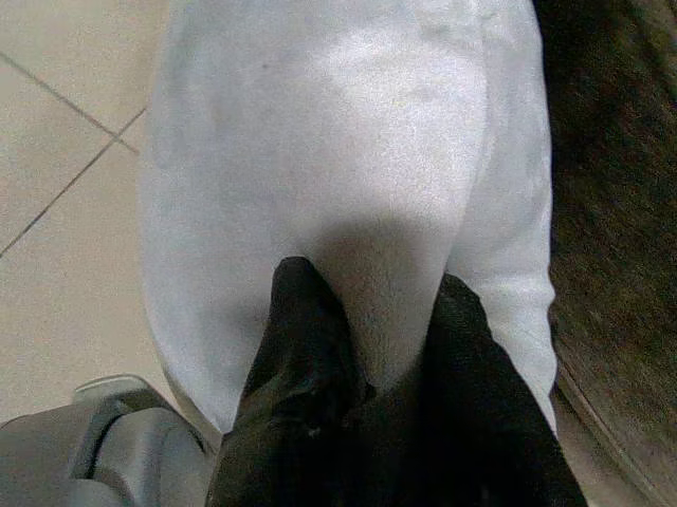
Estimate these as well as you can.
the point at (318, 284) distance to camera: 75 millimetres
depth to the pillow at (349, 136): 78 millimetres
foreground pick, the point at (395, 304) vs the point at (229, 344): the point at (395, 304)
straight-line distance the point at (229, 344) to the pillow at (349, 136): 66 millimetres
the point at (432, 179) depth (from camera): 71 millimetres
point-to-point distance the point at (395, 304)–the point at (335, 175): 27 millimetres
